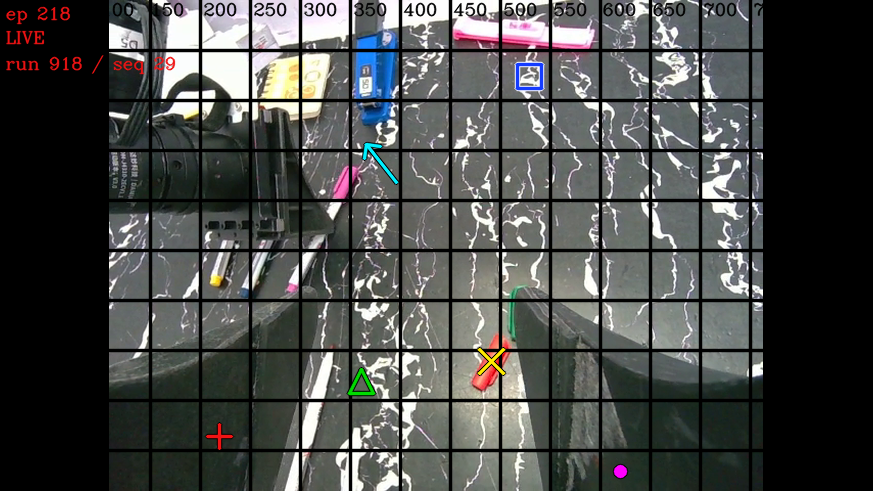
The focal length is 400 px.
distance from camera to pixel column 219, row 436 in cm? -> roughly 7.8 centimeters
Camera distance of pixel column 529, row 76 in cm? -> roughly 43.2 centimeters
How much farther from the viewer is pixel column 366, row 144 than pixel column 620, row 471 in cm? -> roughly 36.1 centimeters
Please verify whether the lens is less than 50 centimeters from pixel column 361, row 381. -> yes
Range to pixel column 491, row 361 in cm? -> roughly 29.5 centimeters
